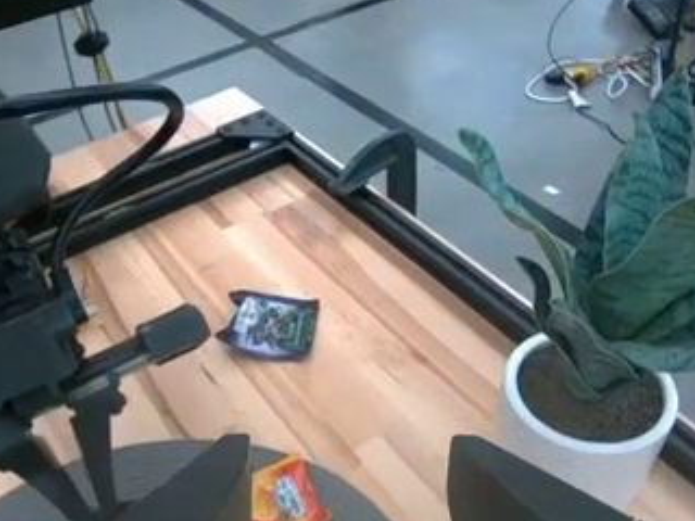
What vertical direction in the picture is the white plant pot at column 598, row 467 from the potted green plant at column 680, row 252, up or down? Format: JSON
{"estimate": "down"}
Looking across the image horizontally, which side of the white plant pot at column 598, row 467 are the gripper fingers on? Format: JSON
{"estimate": "left"}
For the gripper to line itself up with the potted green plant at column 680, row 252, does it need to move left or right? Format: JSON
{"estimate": "right"}
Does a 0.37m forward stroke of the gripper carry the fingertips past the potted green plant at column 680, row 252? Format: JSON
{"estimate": true}
